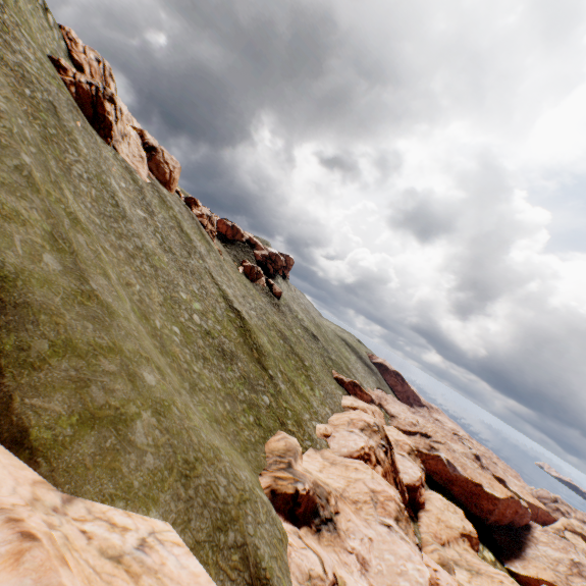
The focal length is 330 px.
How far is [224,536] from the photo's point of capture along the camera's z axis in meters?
16.7

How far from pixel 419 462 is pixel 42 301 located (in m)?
66.1

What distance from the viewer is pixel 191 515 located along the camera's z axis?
1546 centimetres

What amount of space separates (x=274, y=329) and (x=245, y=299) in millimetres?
8693

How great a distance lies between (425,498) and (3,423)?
64.9 meters

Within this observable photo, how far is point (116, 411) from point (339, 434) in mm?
41057

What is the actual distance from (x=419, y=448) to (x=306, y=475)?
55.9 m

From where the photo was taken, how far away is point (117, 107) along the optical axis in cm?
4689

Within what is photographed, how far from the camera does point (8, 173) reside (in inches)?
613

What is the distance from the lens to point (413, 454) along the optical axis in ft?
202

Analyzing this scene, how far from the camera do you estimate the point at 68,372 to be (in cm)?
1343

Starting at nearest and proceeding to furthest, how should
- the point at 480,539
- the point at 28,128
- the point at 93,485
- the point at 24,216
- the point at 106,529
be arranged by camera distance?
the point at 106,529
the point at 93,485
the point at 24,216
the point at 28,128
the point at 480,539

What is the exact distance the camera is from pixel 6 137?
1696 centimetres

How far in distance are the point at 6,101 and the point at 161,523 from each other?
2500 cm

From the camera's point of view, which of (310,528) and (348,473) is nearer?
(310,528)

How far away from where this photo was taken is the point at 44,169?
18.9m

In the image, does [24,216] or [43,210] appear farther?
[43,210]

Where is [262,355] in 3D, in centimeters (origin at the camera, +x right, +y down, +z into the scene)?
(-461, 904, 4796)

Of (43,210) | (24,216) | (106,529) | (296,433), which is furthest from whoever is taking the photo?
(296,433)

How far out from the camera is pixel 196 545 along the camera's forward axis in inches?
589

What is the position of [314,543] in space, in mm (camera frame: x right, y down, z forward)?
(1523, 18644, 24908)

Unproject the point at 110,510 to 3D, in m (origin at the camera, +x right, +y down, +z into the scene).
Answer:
(-3.41, 4.03, 6.08)
